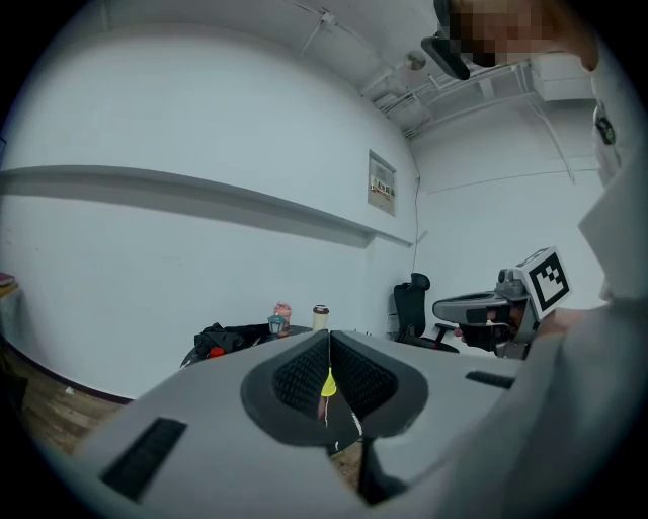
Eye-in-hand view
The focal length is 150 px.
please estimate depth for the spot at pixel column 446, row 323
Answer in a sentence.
Relative to the camera, the spot at pixel column 446, row 323 sits at a depth of 1259 millimeters.

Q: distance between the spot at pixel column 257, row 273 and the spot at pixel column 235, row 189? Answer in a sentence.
Going straight from the spot at pixel column 257, row 273 to the spot at pixel column 235, row 189 covers 494 millimeters.

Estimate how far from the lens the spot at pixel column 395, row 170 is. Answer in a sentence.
From the viewpoint of this photo, the spot at pixel column 395, row 170 is 1476 millimeters away.

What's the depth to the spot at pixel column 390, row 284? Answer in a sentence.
The image puts the spot at pixel column 390, row 284 at a depth of 1460 millimeters.

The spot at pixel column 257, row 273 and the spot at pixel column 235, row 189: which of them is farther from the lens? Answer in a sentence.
Of the spot at pixel column 257, row 273 and the spot at pixel column 235, row 189, the more remote from the camera is the spot at pixel column 257, row 273.

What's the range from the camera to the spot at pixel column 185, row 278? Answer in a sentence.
The spot at pixel column 185, row 278 is at a depth of 648 millimeters.

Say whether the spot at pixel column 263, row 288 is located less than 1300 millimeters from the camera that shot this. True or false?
true

